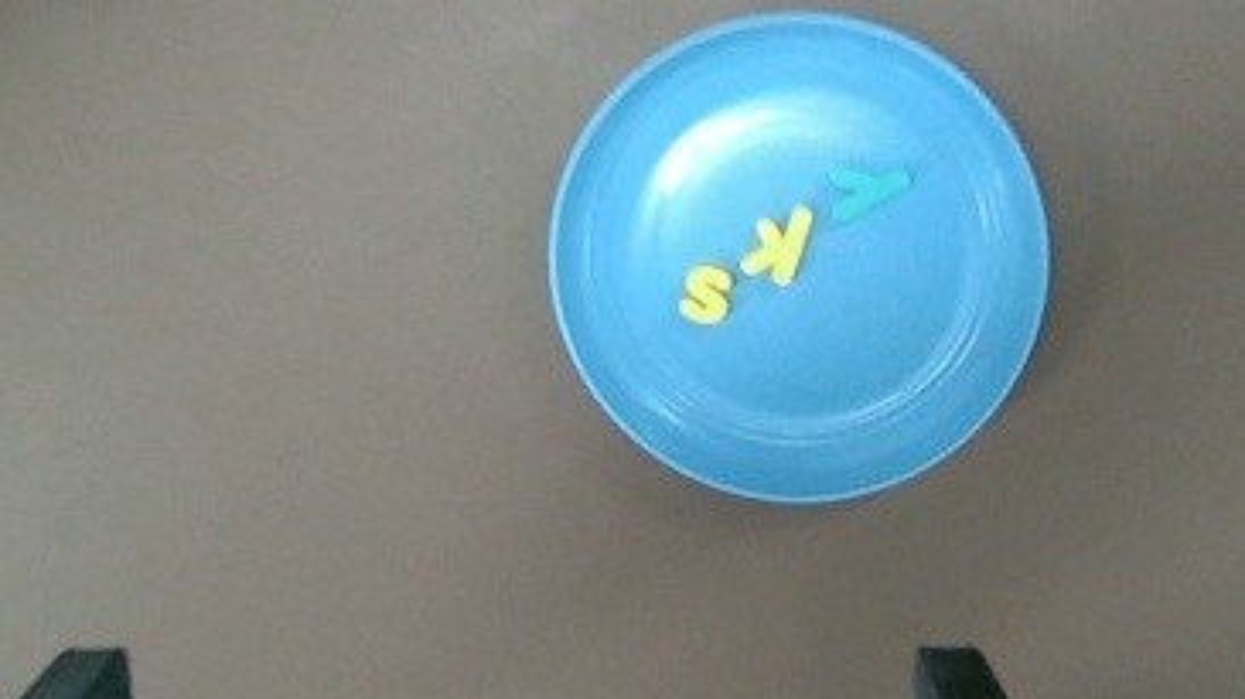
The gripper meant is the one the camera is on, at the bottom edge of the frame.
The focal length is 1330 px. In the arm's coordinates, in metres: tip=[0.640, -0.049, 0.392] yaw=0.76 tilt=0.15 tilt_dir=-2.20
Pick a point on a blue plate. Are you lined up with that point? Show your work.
Blue plate: at (799, 216)
Going straight down, the gripper lands at: (729, 219)
Offset right in the image ≈ 0.029 m
Offset up in the image ≈ 0.001 m
Image right, in the arm's axes = (cos(yaw), sin(yaw)) = (cos(0.76), sin(0.76)) = (0.725, 0.689)
Image up, in the arm's axes = (-sin(yaw), cos(yaw)) = (-0.689, 0.725)
Move = offset right × image right + offset up × image up = 0.029 × (0.725, 0.689) + 0.001 × (-0.689, 0.725) = (0.020, 0.021) m
Goal = tip + move = (0.640, -0.049) + (0.020, 0.021) = (0.660, -0.028) m
Distance to move = √(0.020² + 0.021²) = 0.029 m
Lined up (within 0.02 m)? 0.029 ≥ 0.02, so no
